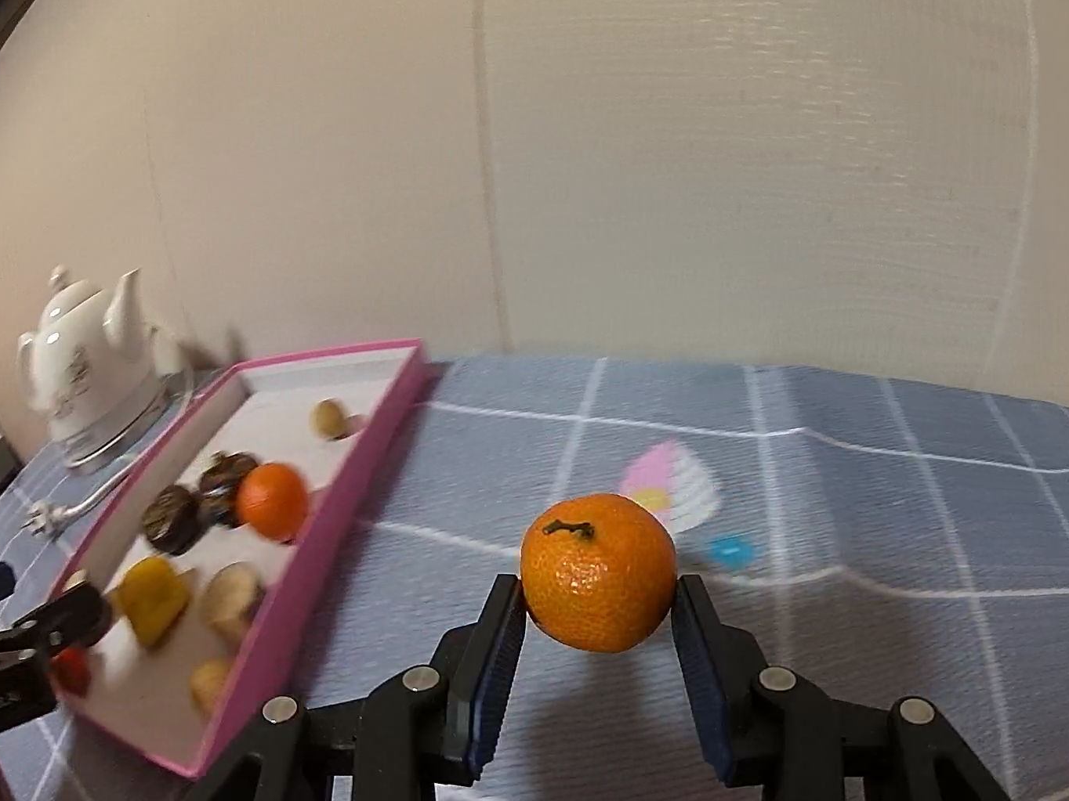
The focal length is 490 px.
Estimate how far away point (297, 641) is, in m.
0.148
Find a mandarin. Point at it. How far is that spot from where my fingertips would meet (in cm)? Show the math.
Where the fingertips would meet: at (601, 589), depth: about 12.9 cm
Mandarin: at (597, 574), depth: about 10.4 cm
Forward = object depth - fingertip depth = 10.4 - 12.9 = -2.5 cm
Right of the fingertips: about -0.1 cm
Down from the fingertips: about -1.1 cm
Distance = sqrt(forward^2 + right^2 + down^2) = sqrt((-2.5)^2 + (-0.1)^2 + (-1.1)^2) = 2.7 cm
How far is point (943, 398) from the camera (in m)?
0.280
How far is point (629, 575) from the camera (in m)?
0.105
